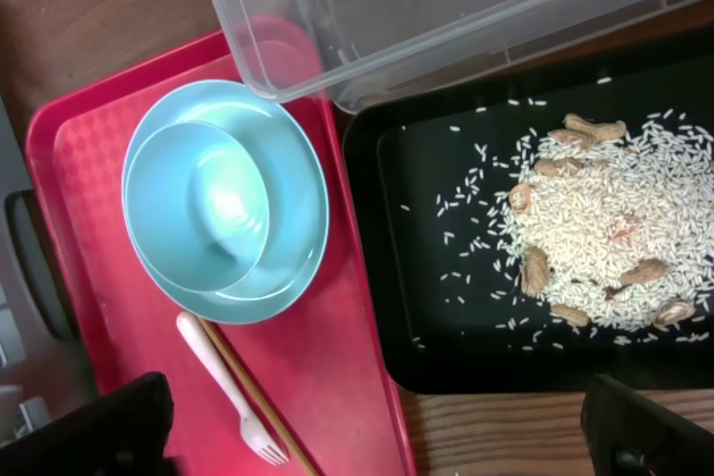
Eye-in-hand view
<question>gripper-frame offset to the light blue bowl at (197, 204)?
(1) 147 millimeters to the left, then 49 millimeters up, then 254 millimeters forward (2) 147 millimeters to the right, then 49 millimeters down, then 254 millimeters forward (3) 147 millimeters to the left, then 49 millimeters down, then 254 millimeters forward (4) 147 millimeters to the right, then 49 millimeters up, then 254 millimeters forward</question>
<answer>3</answer>
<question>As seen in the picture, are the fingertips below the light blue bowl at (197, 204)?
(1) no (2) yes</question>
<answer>2</answer>
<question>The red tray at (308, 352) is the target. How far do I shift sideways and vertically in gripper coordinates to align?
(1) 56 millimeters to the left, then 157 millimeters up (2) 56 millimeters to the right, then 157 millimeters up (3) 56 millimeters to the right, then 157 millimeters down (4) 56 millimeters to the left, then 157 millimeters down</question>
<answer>4</answer>
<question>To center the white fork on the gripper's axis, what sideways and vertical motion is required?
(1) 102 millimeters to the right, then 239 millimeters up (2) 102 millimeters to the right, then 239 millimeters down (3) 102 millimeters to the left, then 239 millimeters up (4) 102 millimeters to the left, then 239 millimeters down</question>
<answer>4</answer>
